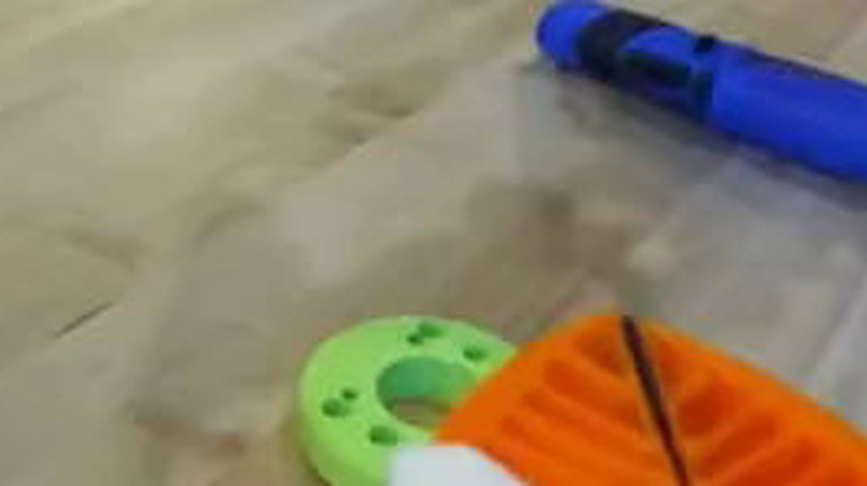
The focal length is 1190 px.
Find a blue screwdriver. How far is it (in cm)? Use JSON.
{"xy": [773, 103], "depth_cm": 58.0}
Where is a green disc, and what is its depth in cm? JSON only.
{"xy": [405, 362], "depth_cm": 41.9}
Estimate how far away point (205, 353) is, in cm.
44.0
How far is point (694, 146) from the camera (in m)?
0.609
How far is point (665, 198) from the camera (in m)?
0.564
